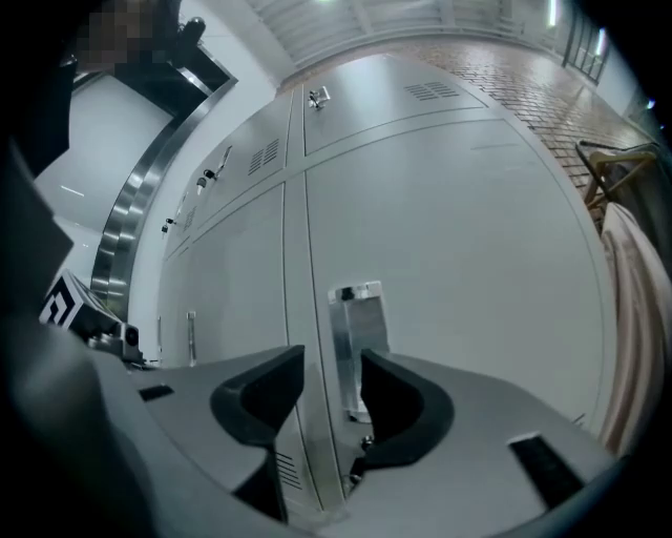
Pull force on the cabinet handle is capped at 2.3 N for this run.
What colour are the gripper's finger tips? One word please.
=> Black
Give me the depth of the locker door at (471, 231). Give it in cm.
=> 9.2 centimeters
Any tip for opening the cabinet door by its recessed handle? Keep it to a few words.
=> Grip the handle firmly, pull slowly
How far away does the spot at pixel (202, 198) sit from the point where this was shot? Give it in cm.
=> 31.9 centimeters
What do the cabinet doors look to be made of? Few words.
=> Painted sheet metal
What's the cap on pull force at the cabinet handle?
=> The pull force is capped at 2.3 N.
